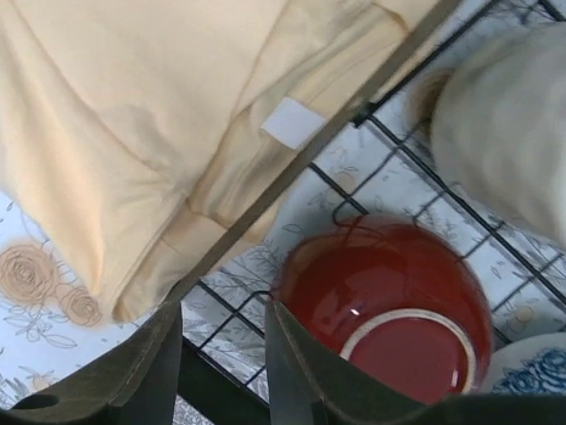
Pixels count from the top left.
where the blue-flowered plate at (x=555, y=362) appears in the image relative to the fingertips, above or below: below
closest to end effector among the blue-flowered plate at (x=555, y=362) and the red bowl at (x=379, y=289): red bowl
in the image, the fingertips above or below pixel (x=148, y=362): above
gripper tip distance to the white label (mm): 140
